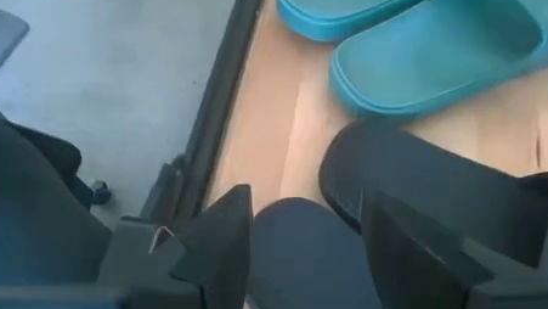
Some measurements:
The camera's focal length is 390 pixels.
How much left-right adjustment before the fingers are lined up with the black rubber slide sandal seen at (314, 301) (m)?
right 0.014m
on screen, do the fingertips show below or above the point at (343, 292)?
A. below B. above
B
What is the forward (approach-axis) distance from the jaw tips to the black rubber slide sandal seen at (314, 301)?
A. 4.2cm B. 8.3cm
B
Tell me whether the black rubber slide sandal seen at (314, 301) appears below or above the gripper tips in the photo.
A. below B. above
A
